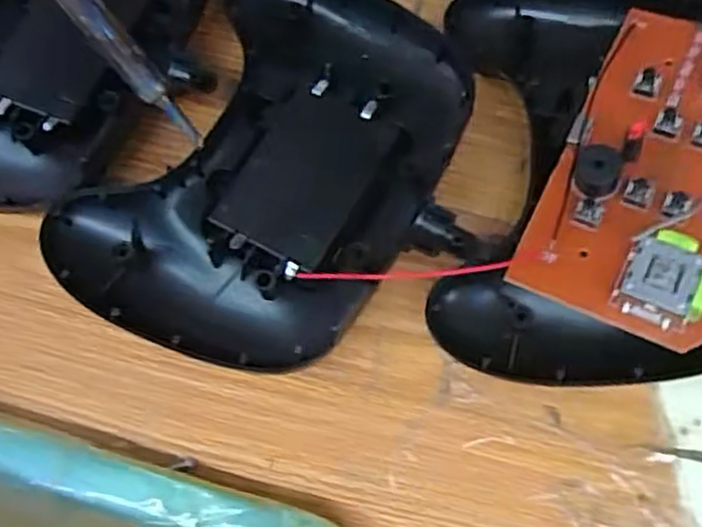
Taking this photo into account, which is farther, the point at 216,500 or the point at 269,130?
the point at 269,130

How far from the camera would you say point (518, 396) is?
0.637ft

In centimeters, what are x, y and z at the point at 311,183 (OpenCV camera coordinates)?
(-1.1, -2.3, 21.0)

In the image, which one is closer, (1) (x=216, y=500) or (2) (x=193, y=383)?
(1) (x=216, y=500)

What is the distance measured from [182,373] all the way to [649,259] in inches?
5.04

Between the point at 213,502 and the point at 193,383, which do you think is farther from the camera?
the point at 193,383

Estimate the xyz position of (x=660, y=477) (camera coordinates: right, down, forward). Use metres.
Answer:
(0.080, 0.055, 0.185)

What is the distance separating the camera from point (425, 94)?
21.5cm

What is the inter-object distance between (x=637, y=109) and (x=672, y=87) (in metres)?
0.012

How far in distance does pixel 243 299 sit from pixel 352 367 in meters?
0.036

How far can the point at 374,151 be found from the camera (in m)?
0.210

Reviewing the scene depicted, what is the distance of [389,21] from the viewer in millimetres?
227

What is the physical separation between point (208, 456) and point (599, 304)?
110 mm

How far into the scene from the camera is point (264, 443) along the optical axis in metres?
0.197

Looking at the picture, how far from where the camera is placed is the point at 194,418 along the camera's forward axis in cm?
20.1

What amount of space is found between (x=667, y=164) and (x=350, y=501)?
12.2 centimetres

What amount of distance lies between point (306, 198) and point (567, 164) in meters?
0.073

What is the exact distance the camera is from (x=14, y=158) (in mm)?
229

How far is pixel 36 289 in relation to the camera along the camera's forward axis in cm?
21.8

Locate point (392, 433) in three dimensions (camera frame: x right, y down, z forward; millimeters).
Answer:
(11, 46, 196)

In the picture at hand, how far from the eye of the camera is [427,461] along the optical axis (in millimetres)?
192
